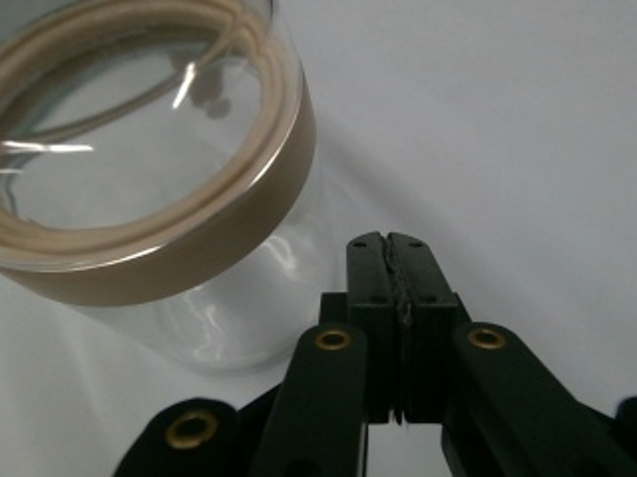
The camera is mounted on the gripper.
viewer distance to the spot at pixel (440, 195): 18.1 centimeters
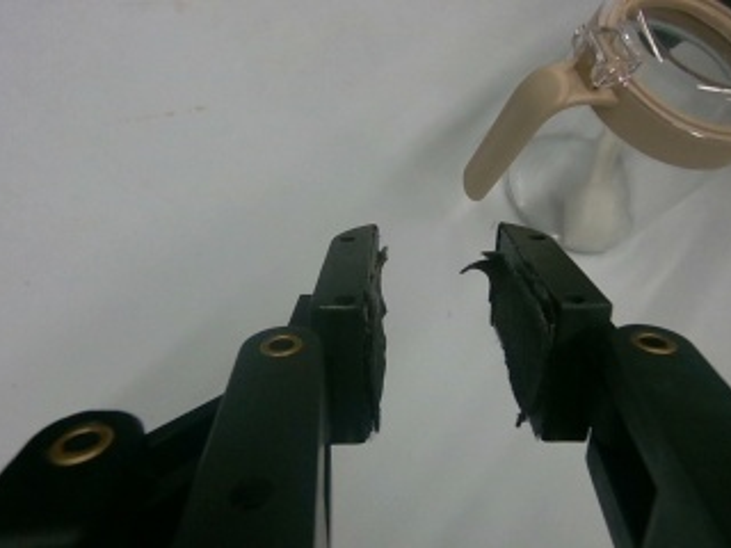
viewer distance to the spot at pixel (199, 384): 19.7 centimeters
